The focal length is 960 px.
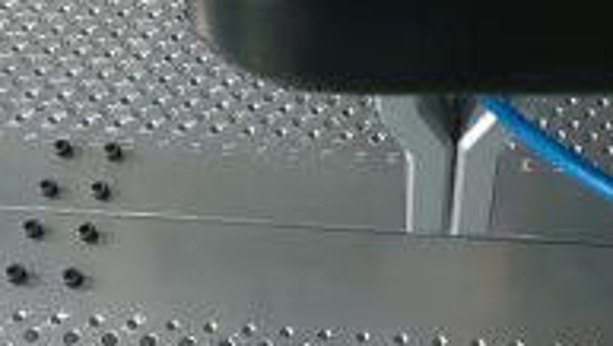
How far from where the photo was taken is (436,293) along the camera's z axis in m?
0.513

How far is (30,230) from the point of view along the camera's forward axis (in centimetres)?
55.1

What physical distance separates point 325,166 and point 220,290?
103 mm

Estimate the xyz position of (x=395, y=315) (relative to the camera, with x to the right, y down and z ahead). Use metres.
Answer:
(0.047, 0.075, 0.505)

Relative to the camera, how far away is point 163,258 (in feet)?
1.756

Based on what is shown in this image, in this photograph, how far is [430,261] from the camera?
1.725 feet

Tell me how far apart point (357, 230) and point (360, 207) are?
0.016 meters

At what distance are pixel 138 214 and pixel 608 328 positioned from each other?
0.873 feet

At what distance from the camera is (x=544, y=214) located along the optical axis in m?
0.544

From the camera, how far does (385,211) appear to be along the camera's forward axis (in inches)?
21.64

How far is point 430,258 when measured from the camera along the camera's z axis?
20.78 inches

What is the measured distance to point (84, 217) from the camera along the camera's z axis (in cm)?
55.6

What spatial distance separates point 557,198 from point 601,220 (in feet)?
0.093

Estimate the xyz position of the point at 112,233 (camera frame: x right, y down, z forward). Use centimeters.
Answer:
(-10.8, 3.4, 54.7)

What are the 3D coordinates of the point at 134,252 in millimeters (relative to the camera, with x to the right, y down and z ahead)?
(-94, 44, 538)

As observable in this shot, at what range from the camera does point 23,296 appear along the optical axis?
0.523 meters

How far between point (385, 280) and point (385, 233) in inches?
1.24
